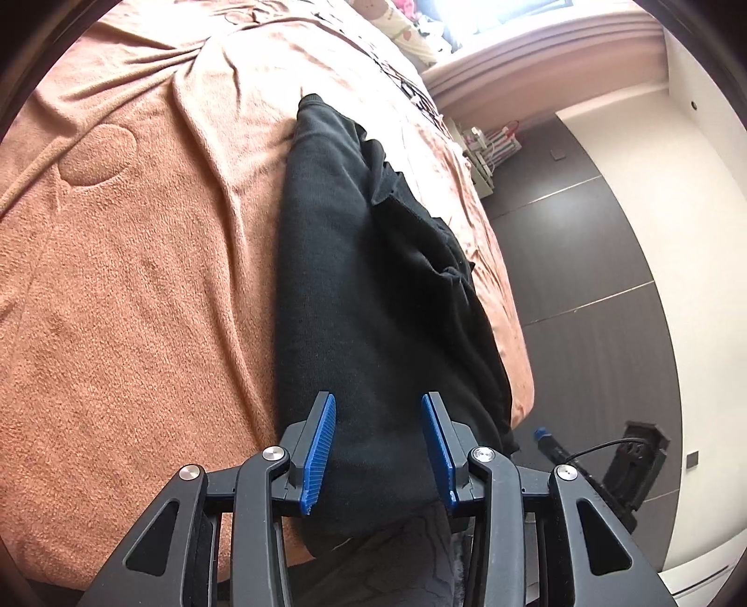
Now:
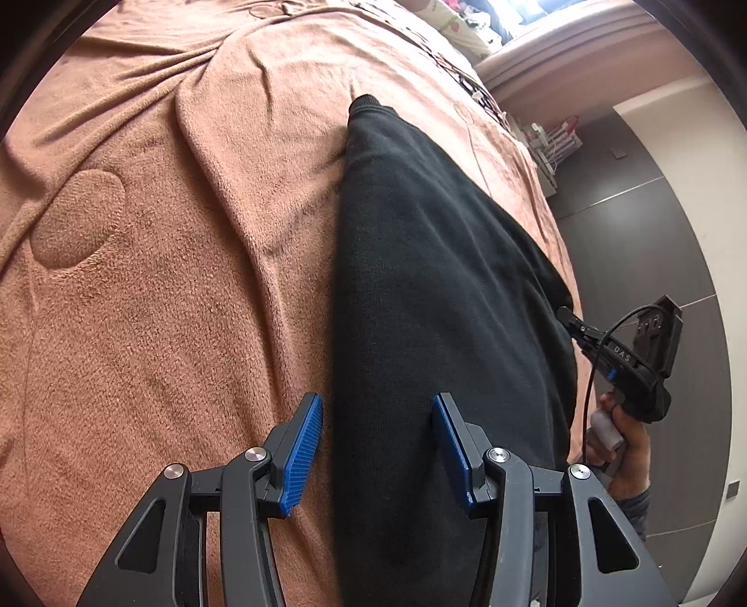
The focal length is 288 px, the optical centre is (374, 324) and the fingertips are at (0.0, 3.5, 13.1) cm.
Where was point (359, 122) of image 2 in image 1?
[306, 111]
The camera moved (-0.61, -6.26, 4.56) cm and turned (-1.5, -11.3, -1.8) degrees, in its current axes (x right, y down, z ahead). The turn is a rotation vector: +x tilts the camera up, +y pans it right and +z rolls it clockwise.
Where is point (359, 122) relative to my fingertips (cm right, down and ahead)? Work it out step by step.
Match in image 1: (306, 111)
Lens distortion: too large to triangulate
Depth by eye ≈ 17.6 cm
Right of the camera ≈ -1.2 cm
Down from the camera ≈ -15.2 cm
Offset = (right, down, depth) - fingertips = (-1.2, -15.2, 17.6) - (0.0, 3.5, 13.1) = (-1.2, -18.7, 4.5) cm
Is that point where the fingertips would close? no
